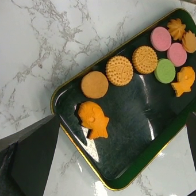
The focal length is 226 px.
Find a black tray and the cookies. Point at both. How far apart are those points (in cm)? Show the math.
Black tray: pixel (138, 124), depth ≈ 38.0 cm
Cookies: pixel (143, 61), depth ≈ 37.9 cm
Gap in the image plane ≈ 10.7 cm
Depth gap = 38.0 − 37.9 = 0.1 cm
Distance = √(gap in the image plane² + depth gap²) = √(10.7² + 0.1²) = 10.7 cm
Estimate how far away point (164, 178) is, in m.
0.41
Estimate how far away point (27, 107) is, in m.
0.30
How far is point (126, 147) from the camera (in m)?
0.37
